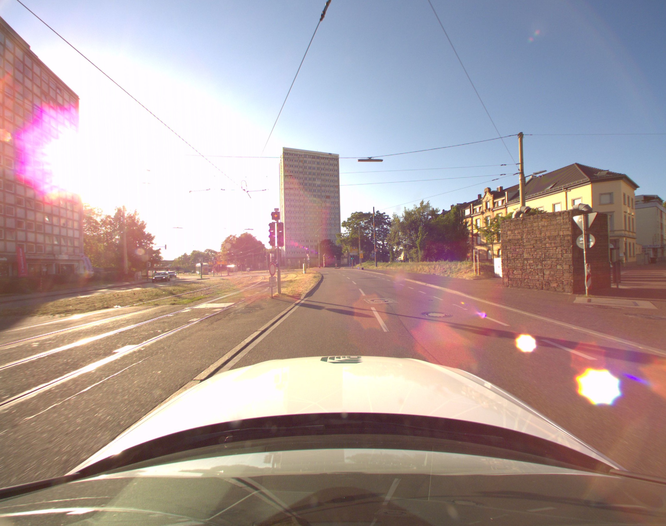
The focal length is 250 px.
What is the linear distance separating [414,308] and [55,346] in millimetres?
8615

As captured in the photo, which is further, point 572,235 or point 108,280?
point 108,280

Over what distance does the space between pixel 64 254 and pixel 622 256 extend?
79.7 metres

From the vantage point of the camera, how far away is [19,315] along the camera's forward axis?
30.9ft

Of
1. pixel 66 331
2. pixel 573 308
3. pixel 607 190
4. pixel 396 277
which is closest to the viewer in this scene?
pixel 66 331

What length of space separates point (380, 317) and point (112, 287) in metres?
32.5

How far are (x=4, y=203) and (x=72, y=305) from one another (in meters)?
34.9

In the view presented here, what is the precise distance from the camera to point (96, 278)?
3418 centimetres

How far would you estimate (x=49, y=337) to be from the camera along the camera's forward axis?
5.51m

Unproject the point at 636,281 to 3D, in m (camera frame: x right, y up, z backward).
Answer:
(18.47, -1.20, -15.42)

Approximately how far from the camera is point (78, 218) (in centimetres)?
4237

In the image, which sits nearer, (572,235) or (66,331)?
(66,331)

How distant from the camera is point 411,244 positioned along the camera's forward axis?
156ft

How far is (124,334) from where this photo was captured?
5.66m

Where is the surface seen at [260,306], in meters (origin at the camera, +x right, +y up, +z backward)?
(-2.85, -1.64, -9.25)

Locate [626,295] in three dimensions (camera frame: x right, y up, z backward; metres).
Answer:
(11.34, -1.31, -9.80)

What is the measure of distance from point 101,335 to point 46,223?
47.9 m

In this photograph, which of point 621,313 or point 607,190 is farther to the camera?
point 607,190

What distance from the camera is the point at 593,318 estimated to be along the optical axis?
20.4 ft

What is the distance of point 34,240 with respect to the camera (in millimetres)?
33764

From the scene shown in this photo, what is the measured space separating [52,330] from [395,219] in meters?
47.7

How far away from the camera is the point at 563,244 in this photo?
10696 mm

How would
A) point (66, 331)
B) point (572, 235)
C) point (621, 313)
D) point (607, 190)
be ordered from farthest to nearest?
1. point (607, 190)
2. point (572, 235)
3. point (621, 313)
4. point (66, 331)
